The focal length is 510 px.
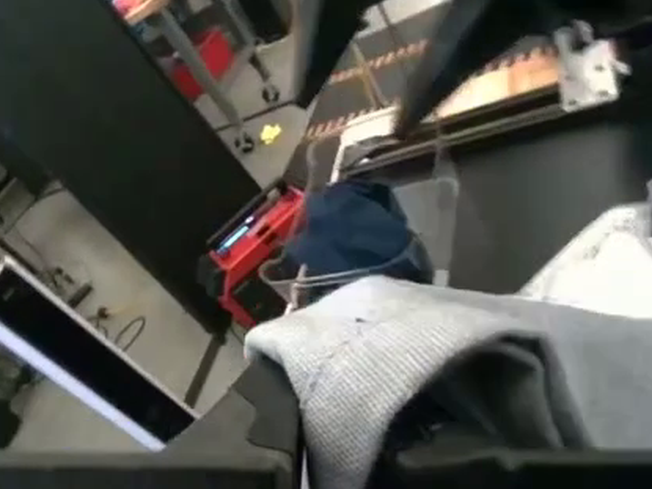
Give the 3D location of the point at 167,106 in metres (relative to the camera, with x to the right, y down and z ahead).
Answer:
(-0.543, -0.473, 1.693)

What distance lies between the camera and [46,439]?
7.047 ft

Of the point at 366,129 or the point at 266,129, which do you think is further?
the point at 266,129

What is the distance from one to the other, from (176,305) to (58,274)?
1277mm

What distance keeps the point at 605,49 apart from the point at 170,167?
1.371 metres

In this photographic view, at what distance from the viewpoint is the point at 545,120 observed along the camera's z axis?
637mm

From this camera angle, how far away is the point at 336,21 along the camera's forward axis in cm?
25.3

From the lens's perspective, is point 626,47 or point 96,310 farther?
point 96,310

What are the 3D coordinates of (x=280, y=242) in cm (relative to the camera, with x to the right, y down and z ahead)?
(-15.8, -0.5, 171.2)

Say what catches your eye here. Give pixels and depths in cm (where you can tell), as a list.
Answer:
- navy towel (352, 231): 47.3 cm
- clear plastic wall (421, 205)

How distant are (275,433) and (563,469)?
3.4 cm

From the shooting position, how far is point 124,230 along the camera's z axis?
1.617 metres

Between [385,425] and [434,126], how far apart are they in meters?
0.697

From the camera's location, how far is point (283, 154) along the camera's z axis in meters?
2.917

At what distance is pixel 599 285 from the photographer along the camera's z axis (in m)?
0.404

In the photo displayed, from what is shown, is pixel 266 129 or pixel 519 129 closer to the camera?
pixel 519 129

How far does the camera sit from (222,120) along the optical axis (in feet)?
10.687

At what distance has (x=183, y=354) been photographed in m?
2.073
